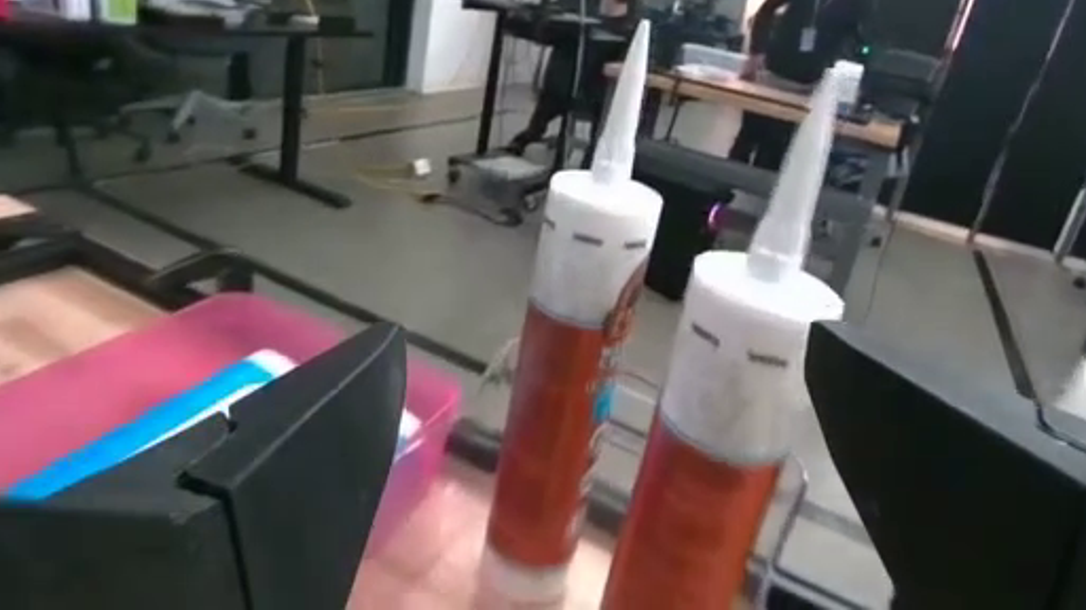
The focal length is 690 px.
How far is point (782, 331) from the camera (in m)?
0.211
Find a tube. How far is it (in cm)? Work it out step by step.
Position in the image: (600, 221)
Edges: (530, 300), (630, 325)
Size in the image = √((630 - 530)² + (325 - 300)²) = 103 px
Physical size ≈ 4.6 cm
Distance = focal length × physical size / size in the image = 690 × 4.6 / 103 = 30.8 cm
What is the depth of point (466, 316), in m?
2.390
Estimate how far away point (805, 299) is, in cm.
22.0
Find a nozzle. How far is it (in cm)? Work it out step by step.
Position in the image: (780, 246)
Edges: (768, 278), (838, 69)
Size in the image = √((838 - 768)² + (278 - 69)²) = 220 px
Physical size ≈ 7.0 cm
Distance = focal length × physical size / size in the image = 690 × 7.0 / 220 = 22.0 cm
